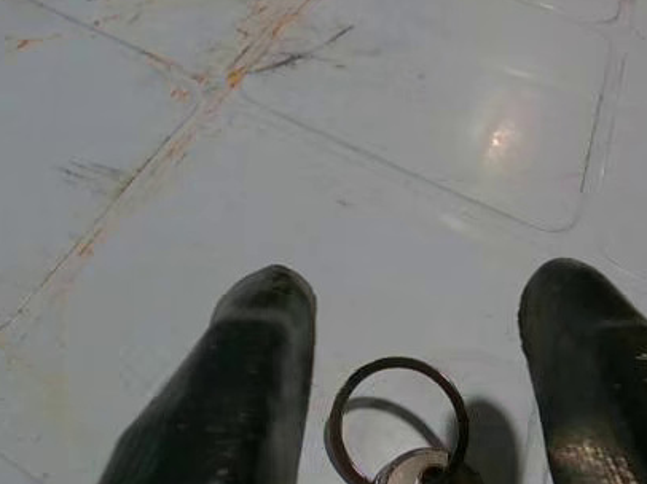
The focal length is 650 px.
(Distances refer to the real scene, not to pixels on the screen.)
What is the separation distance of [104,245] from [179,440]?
101 mm

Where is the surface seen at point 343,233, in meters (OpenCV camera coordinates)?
(0.005, -0.002, 0.160)

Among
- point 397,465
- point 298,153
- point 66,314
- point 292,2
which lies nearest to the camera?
point 397,465

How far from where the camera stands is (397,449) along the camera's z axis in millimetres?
124

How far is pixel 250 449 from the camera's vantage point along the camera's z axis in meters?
0.063

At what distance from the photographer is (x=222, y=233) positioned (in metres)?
0.160

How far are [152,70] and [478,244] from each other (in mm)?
113

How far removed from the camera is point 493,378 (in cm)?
13.3

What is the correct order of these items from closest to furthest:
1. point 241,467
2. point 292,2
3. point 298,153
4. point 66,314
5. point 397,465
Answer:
point 241,467 → point 397,465 → point 66,314 → point 298,153 → point 292,2

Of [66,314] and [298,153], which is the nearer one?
[66,314]

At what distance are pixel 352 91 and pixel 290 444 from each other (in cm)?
14.1

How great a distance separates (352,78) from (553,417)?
13.4 cm

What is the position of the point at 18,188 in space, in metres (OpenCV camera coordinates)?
(-0.076, -0.013, 0.168)

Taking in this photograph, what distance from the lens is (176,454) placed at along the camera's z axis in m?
0.063

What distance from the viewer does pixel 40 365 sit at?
135mm

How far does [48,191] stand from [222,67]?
2.64 inches

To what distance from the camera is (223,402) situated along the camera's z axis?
6.8cm

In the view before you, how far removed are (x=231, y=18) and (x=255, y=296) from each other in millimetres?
153

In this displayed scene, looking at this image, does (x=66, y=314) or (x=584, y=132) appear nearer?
(x=66, y=314)

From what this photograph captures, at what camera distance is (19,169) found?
0.172 m

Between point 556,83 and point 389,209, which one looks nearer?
point 389,209

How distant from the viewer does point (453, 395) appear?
4.92 inches

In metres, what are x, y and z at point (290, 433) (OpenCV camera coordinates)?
(-0.004, 0.023, 0.077)
